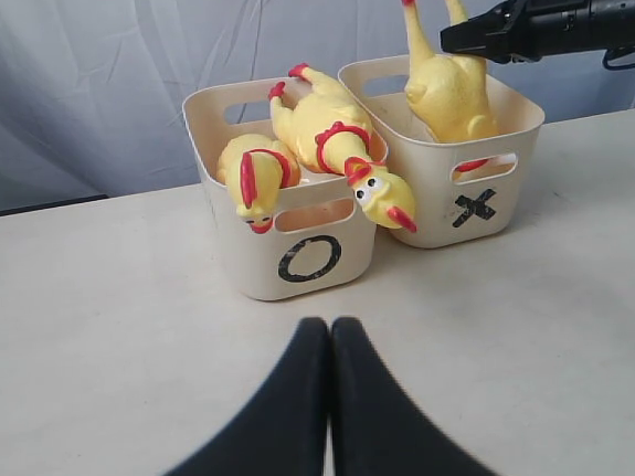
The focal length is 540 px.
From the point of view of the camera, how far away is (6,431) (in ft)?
1.502

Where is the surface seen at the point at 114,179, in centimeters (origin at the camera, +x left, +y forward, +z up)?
(34.1, 91.9, 9.9)

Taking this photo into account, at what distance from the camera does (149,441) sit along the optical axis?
44.9cm

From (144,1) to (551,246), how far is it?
24.08 inches

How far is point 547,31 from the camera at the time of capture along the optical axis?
1.499 feet

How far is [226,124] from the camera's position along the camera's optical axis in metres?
0.678

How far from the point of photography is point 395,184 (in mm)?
369

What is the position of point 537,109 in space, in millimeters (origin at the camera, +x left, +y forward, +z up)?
(-241, 589, 140)

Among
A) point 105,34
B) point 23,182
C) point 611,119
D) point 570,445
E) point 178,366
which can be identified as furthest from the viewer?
point 23,182

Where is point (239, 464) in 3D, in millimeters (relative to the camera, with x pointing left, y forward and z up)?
(9, 67, -27)

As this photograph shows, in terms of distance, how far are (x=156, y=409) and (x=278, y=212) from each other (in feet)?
0.639

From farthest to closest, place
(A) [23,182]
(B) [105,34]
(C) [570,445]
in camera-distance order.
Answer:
(A) [23,182], (B) [105,34], (C) [570,445]

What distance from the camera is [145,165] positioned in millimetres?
897

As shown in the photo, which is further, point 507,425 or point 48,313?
point 48,313

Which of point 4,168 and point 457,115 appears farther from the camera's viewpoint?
point 4,168

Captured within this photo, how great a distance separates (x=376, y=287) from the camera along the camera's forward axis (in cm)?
58.3

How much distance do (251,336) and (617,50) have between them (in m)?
0.419

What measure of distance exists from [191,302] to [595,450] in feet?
1.266

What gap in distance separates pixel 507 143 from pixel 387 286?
0.633 ft

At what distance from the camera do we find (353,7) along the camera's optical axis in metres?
0.804

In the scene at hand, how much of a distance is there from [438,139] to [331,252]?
17.4cm

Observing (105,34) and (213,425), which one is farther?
(105,34)

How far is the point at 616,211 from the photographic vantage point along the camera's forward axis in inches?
27.02
